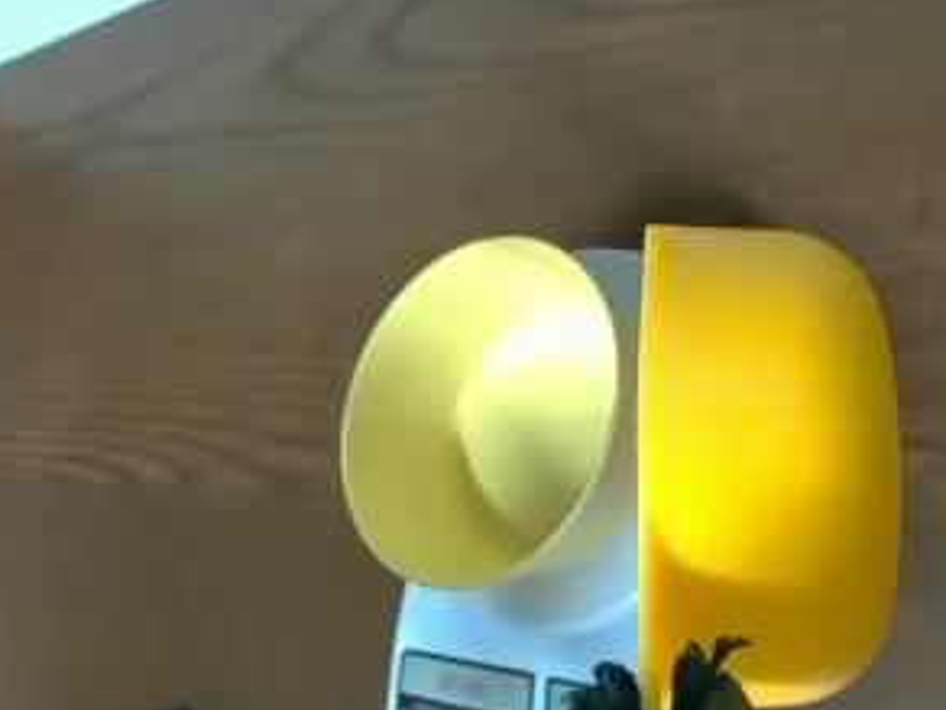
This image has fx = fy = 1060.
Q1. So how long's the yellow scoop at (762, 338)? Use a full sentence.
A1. The actual length of the yellow scoop at (762, 338) is close to 2.1 in.

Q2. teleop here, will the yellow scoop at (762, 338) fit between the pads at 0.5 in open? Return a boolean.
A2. false

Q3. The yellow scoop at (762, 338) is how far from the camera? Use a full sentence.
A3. The yellow scoop at (762, 338) has a depth from the camera of 4.5 in.

